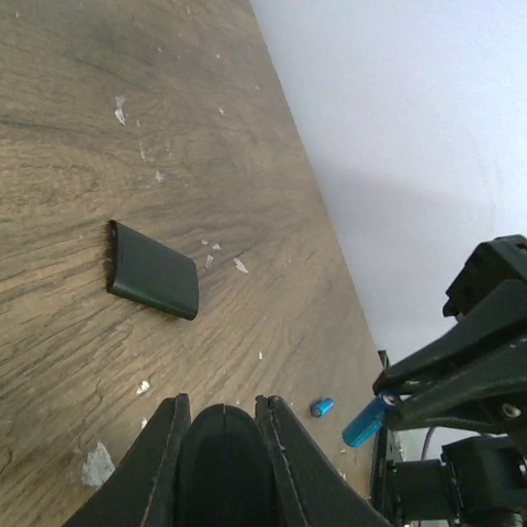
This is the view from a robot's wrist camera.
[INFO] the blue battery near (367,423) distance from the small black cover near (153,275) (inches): 5
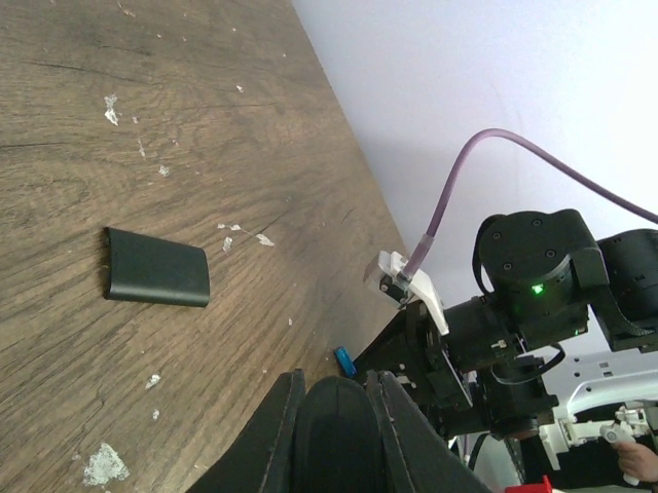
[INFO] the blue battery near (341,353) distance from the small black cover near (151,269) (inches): 8
